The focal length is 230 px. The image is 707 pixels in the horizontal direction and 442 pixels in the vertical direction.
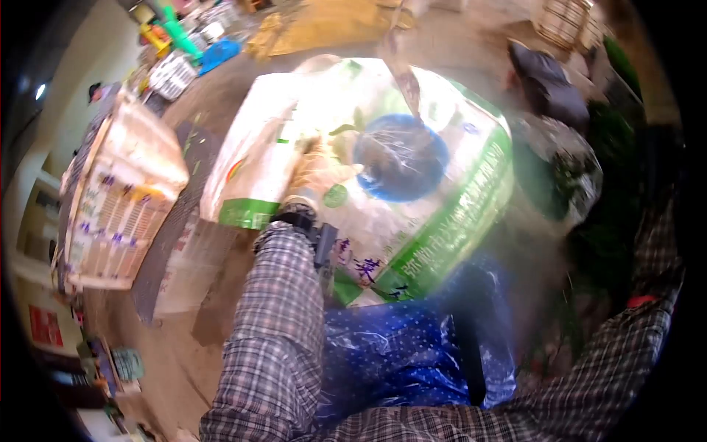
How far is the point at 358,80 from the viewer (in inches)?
17.34

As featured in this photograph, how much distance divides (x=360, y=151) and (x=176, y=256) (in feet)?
2.342

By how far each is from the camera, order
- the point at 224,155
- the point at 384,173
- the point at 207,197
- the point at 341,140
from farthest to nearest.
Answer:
1. the point at 224,155
2. the point at 207,197
3. the point at 341,140
4. the point at 384,173

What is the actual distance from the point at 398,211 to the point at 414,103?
0.179 metres

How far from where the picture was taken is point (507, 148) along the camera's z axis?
383mm

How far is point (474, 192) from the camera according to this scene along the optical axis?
1.176 ft

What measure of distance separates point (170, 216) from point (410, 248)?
27.13 inches

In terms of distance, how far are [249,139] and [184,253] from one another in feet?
1.556

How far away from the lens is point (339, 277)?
382 millimetres

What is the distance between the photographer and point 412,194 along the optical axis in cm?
38.1

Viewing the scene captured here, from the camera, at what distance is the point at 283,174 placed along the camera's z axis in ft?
1.265

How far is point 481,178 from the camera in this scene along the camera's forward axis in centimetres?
36.4

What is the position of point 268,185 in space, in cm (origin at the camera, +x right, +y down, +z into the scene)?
(-13.6, -4.0, 37.0)

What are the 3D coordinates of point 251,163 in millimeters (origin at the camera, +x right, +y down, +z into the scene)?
(-179, -83, 388)

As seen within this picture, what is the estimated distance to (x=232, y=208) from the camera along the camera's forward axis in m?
0.387

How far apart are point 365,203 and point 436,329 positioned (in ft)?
0.824

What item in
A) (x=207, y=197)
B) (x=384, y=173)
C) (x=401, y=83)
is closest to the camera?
(x=401, y=83)

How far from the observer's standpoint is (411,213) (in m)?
0.368

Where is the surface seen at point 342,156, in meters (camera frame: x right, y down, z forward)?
(-0.011, -0.105, 0.457)

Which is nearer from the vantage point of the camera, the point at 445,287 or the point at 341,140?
the point at 445,287

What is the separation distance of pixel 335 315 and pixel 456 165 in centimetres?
32.3

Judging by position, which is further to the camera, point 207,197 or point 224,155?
point 224,155
